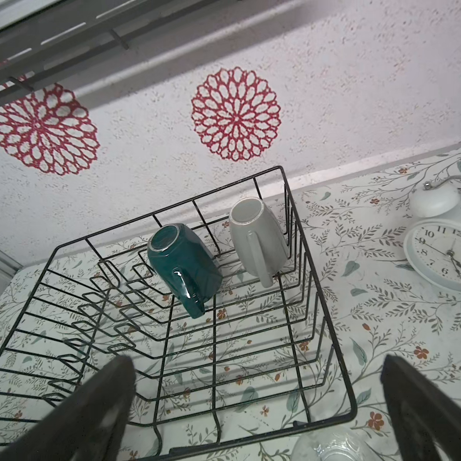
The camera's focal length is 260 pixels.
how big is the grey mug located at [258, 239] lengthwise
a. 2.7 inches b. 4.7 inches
b
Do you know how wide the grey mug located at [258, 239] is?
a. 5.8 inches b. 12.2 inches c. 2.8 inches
c
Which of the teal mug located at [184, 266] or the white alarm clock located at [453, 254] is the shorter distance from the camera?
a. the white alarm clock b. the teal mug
a
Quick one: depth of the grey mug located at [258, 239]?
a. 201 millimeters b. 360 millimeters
b
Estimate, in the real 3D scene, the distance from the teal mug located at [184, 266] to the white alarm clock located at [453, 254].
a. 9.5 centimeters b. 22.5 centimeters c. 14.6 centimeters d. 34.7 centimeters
d
